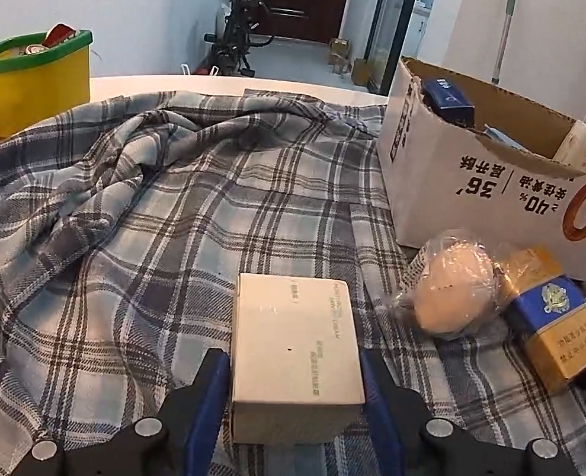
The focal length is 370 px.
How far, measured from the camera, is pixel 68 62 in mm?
261

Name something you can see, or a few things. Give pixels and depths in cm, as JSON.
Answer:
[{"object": "small white box", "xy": [297, 356], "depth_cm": 10.9}, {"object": "plaid cloth", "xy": [87, 279], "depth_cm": 16.9}]

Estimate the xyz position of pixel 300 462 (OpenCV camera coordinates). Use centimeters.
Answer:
(0.3, 9.1, 12.9)

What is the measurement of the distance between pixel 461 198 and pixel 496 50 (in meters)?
1.51

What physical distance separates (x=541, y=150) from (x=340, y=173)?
21.1 centimetres

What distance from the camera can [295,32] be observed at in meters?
3.59

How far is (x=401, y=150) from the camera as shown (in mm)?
242

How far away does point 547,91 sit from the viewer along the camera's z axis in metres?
1.34

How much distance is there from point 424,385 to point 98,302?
0.537 feet

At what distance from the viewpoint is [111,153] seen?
0.722ft

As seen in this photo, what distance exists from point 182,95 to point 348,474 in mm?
294

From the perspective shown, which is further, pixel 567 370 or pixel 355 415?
pixel 567 370

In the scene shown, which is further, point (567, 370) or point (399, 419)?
point (567, 370)

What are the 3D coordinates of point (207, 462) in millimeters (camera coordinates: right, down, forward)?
(-20, 51, 71)

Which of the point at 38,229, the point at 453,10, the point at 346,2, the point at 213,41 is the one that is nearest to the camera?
the point at 38,229

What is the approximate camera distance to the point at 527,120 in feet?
0.92

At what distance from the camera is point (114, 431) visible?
0.12m

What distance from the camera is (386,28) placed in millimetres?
2299
